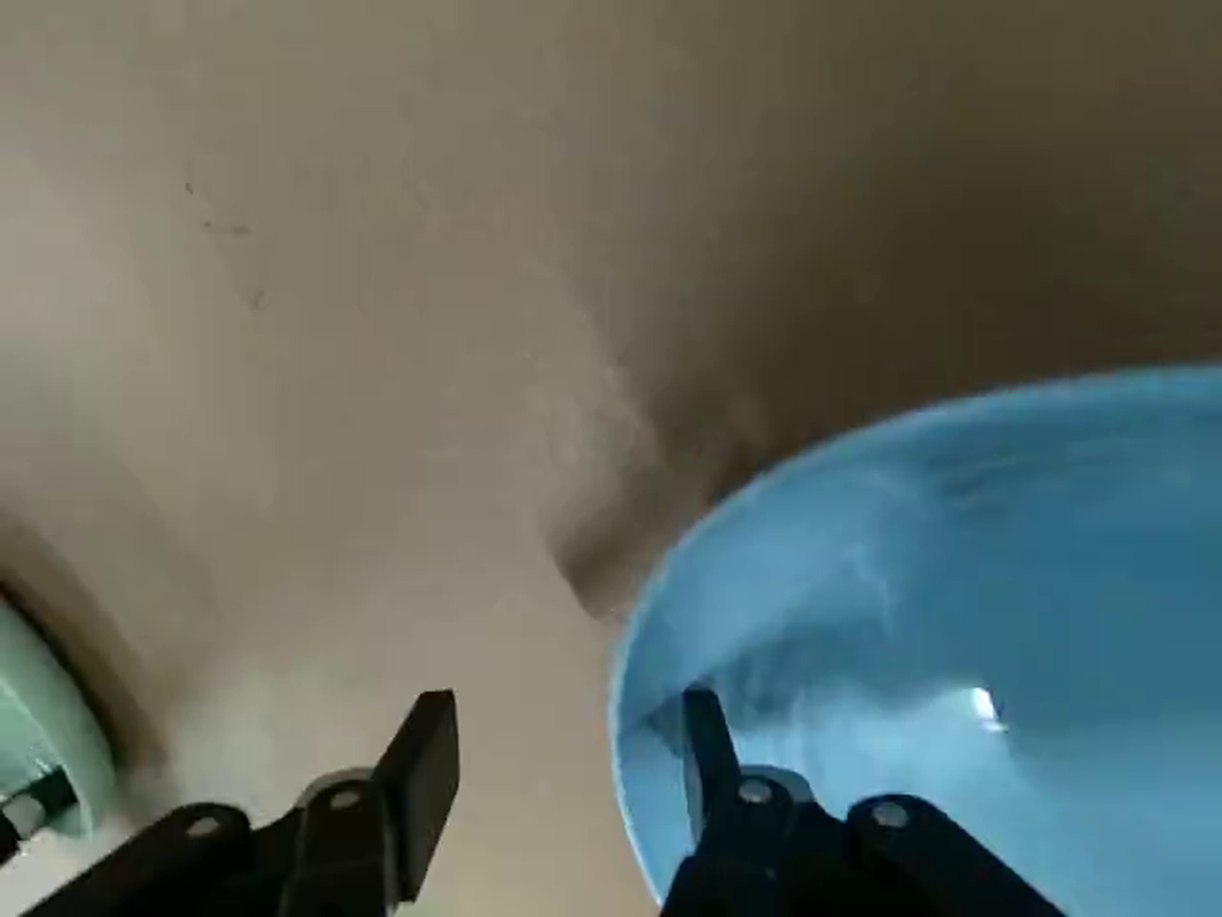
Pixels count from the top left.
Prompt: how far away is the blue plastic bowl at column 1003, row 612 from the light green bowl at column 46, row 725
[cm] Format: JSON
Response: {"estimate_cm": 39.1}

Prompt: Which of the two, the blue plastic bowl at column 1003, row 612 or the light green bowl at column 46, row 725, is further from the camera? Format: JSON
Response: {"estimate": "light green bowl"}

